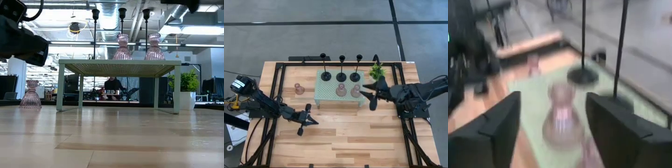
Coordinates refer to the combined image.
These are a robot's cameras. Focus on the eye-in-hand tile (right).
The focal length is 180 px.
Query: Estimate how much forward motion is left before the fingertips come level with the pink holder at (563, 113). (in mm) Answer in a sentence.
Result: The approach depth from the fingertips to the pink holder at (563, 113) is about 125 mm.
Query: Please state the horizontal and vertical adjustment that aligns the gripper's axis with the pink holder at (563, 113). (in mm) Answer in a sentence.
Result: Pointing the fingers straight at the pink holder at (563, 113) calls for a shift of 27 mm to the right and 96 mm down.
